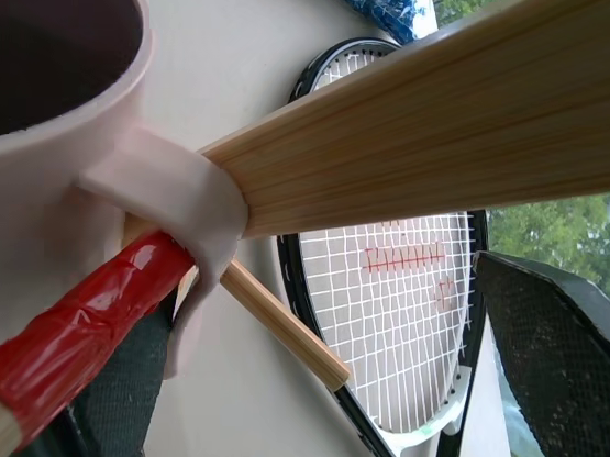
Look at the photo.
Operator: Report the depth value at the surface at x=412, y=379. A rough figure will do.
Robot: Approximately 35 cm.
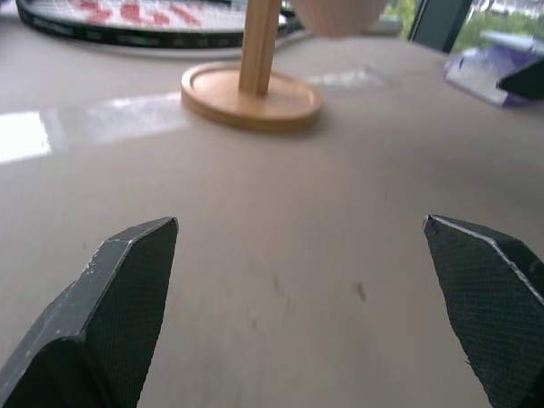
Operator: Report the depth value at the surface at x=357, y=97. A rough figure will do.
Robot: Approximately 37 cm.
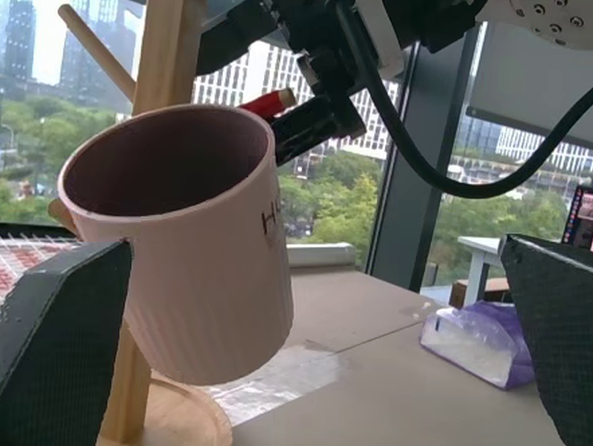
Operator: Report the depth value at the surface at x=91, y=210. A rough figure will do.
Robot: Approximately 18 cm.
